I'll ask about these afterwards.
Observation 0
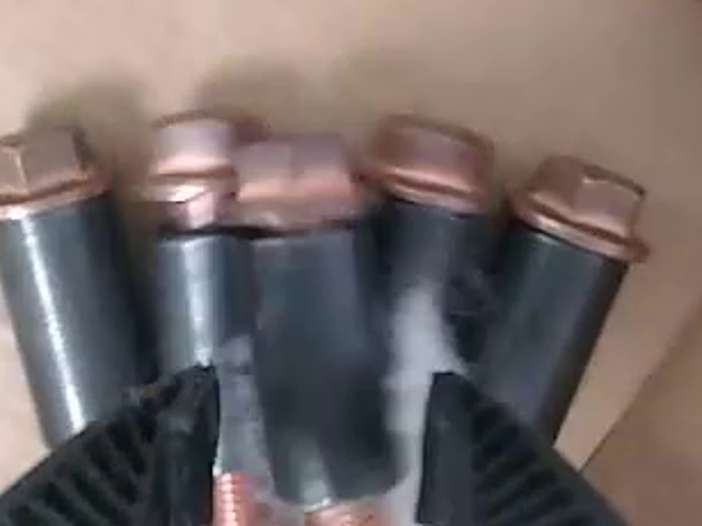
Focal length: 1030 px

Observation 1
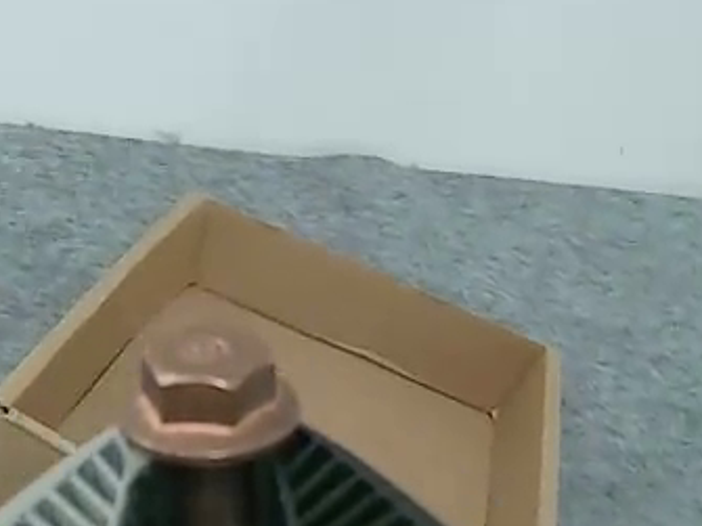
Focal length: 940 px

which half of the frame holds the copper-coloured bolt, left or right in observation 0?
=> Right
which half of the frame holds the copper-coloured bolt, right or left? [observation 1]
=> Left
